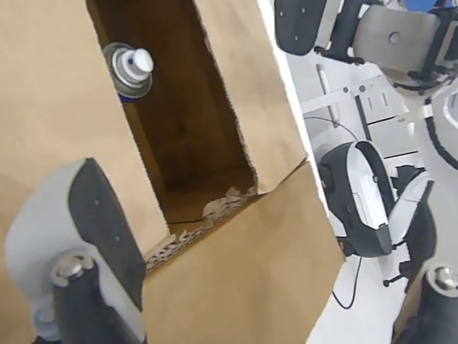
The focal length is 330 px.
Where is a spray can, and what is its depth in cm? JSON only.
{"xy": [130, 64], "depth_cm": 25.2}
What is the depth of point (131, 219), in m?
0.172
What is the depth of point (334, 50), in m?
0.247
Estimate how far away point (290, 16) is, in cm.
22.2
